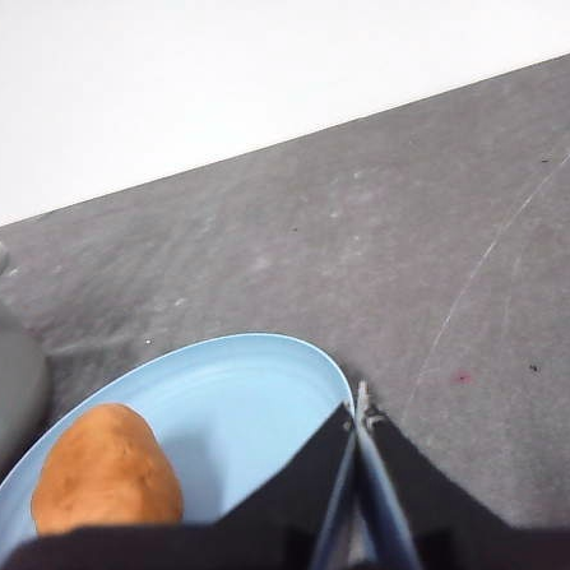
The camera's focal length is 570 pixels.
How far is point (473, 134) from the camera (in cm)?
57.1
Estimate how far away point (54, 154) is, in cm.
80.6
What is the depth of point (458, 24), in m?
0.674
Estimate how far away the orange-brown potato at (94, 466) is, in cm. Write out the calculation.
Actual size ≈ 5.5 cm
Endpoints: (41, 472), (167, 460)
Size in the image = √((167 − 41)² + (472 − 460)²) = 127 px
Depth = focal length × actual size / size in the image = 570 × 5.5 / 127 = 24.7 cm
